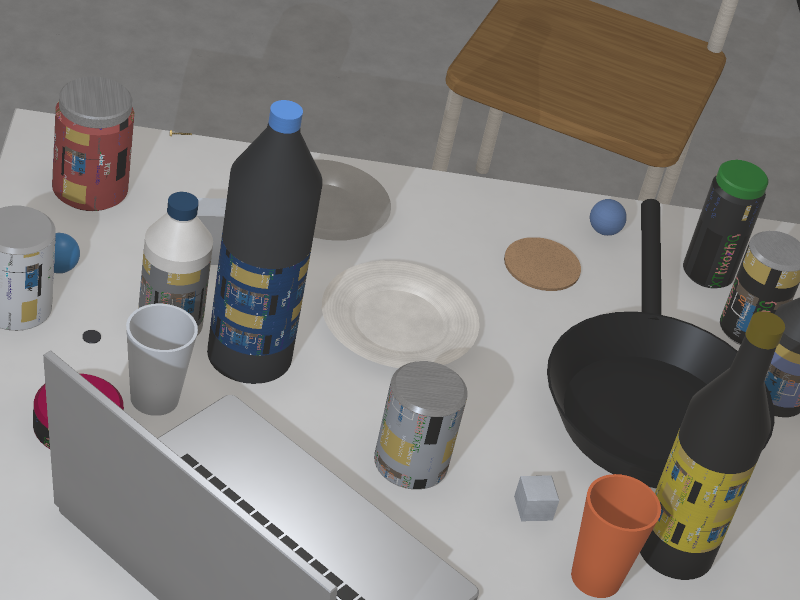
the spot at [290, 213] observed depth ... 1.66 m
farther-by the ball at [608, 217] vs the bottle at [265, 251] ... 0.37 m
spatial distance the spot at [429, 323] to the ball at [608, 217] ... 0.28 m
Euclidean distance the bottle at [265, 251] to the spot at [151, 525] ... 0.31 m
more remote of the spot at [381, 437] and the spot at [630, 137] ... the spot at [630, 137]
